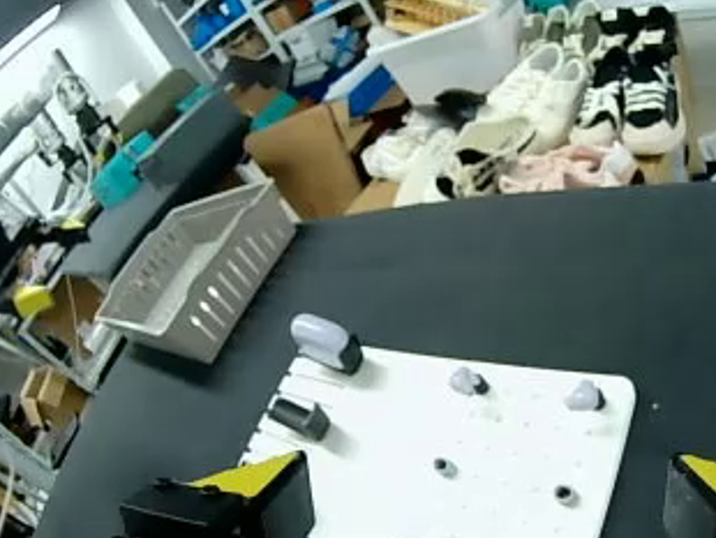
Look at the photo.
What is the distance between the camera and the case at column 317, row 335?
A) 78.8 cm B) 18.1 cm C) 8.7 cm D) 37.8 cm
D) 37.8 cm

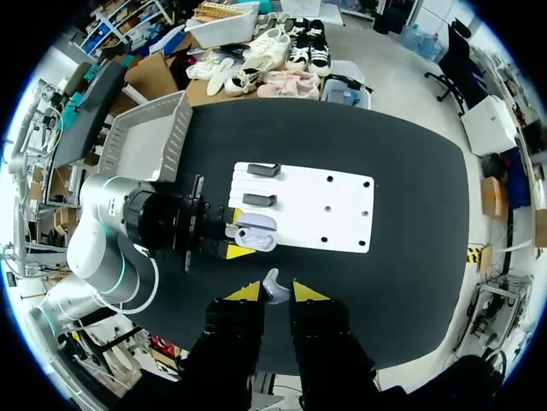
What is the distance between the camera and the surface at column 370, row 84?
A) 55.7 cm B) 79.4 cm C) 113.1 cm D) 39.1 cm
C) 113.1 cm

